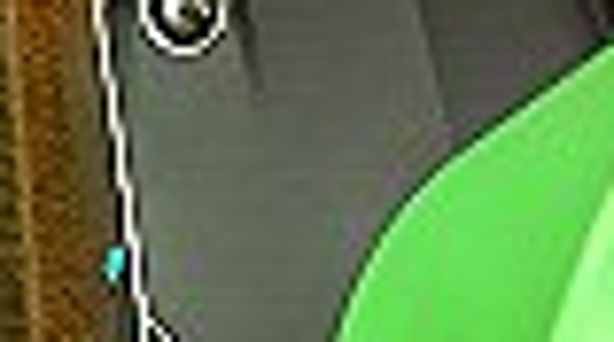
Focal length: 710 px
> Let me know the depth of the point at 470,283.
The point at 470,283 is at a depth of 11.5 cm.
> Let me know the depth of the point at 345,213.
The point at 345,213 is at a depth of 46.1 cm.
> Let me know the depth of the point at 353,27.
The point at 353,27 is at a depth of 50.1 cm.
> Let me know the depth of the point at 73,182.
The point at 73,182 is at a depth of 69.8 cm.
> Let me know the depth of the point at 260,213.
The point at 260,213 is at a depth of 44.6 cm.
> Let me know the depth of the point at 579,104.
The point at 579,104 is at a depth of 11.8 cm.
